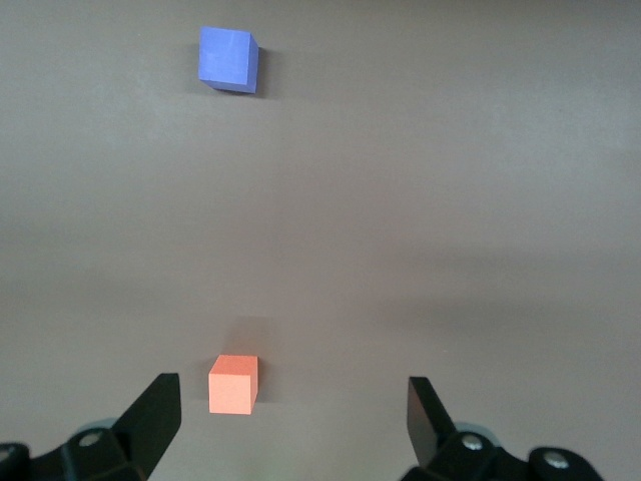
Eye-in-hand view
(1) Suppose the image is a map with north at the top. Is the orange block @ (x=233, y=384) north of the purple block @ (x=227, y=59)?
Solution: no
(2) Looking through the wrist camera, on which side of the gripper would you find the purple block @ (x=227, y=59): right or left?
Solution: left
